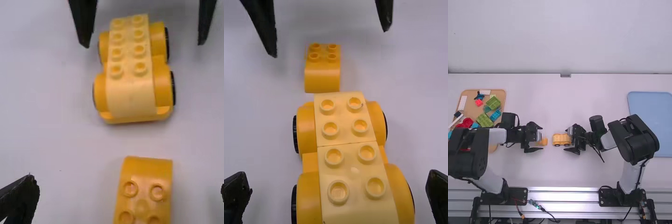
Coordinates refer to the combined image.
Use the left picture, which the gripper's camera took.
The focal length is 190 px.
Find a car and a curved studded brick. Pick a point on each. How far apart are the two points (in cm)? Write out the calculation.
Car: pixel (130, 78), depth ~ 12.4 cm
Curved studded brick: pixel (142, 200), depth ~ 10.6 cm
Gap in the image plane ~ 7.3 cm
Depth gap = 12.4 - 10.6 = 1.8 cm
Straight-line distance = sqrt(gap in the image plane**2 + depth gap**2) = sqrt(7.3**2 + 1.8**2) = 7.5 cm
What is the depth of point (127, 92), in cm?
12.4
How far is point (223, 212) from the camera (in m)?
0.12
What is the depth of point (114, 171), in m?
0.14
